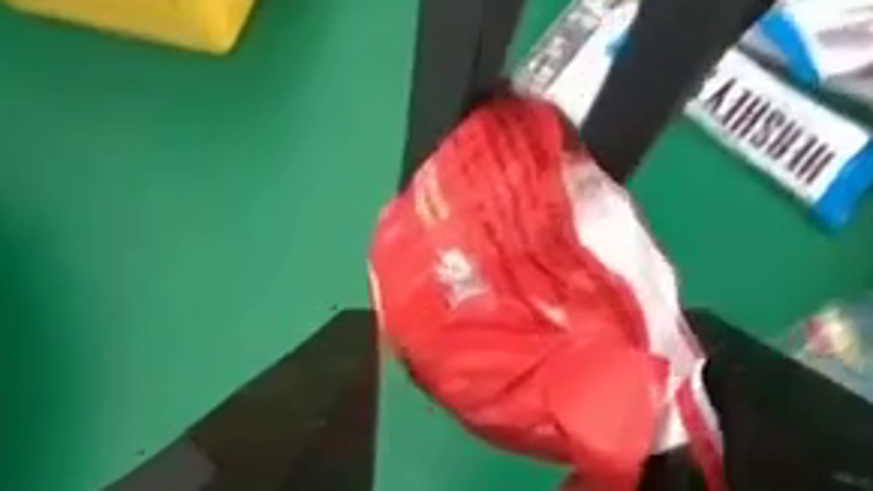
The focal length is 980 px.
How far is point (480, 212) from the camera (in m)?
0.11
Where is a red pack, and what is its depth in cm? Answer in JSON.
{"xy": [522, 272], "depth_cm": 10.5}
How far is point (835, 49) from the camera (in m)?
0.31
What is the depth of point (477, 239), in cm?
11.1
